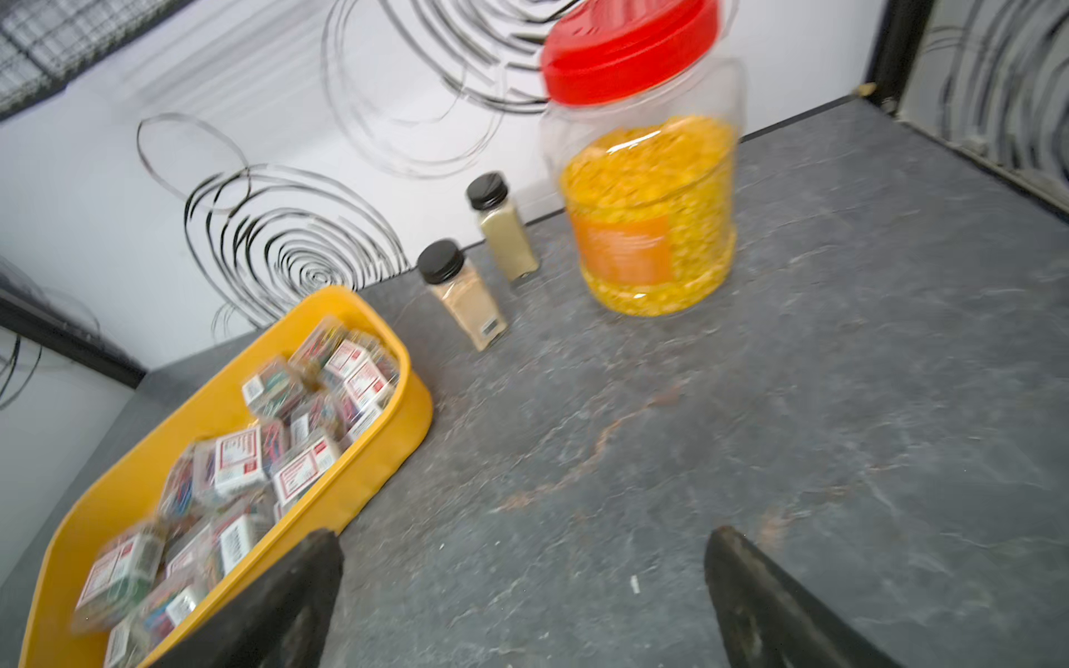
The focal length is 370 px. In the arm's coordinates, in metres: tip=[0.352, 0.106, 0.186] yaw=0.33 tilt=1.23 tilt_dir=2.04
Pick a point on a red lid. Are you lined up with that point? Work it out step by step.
Red lid: at (621, 45)
Going straight down, the gripper lands at: (631, 633)
Gap right in the picture: about 0.066 m (measured in the arm's xy plane; from this camera angle, the point appears left of the landing spot)
Gap up in the picture: about 0.213 m
Picture right, in the arm's axes = (cos(yaw), sin(yaw)) = (cos(0.33), sin(0.33)) = (0.946, 0.324)
Picture up, in the arm's axes = (-sin(yaw), cos(yaw)) = (-0.324, 0.946)
Move = gap right * picture right + gap up * picture up = 0.066 * (0.946, 0.324) + 0.213 * (-0.324, 0.946) = (-0.007, 0.223) m
Goal = tip + move = (0.352, 0.106) + (-0.007, 0.223) = (0.345, 0.329) m
Length of the move = sqrt((-0.007)^2 + 0.223^2) = 0.223 m
Lined up (within 0.02 m)? 0.223 >= 0.02, so no
